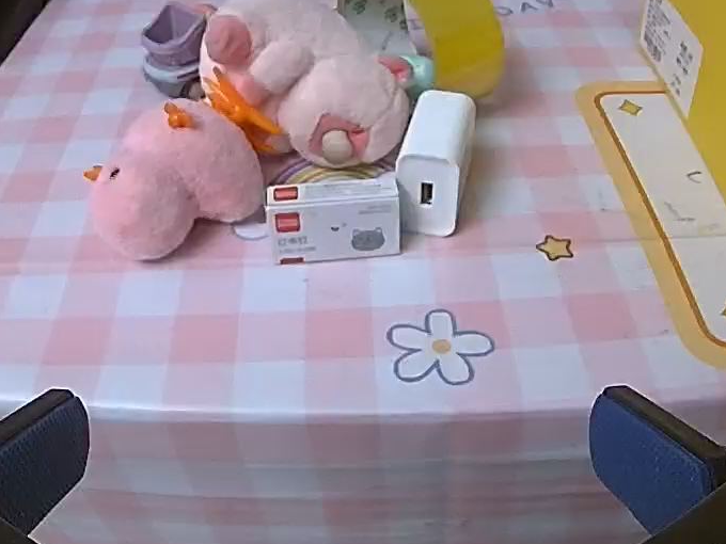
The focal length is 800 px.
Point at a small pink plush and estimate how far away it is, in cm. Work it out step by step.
Pixel: (182, 163)
Edge pixels: (91, 214), (248, 141)
Span in the image = √((248 − 91)² + (214 − 141)²) = 173 px
Real span ≈ 7.5 cm
Depth = focal length × real span / span in the image = 800 × 7.5 / 173 = 34.7 cm
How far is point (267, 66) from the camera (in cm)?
35.2
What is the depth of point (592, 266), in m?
0.331
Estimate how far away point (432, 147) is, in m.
0.328
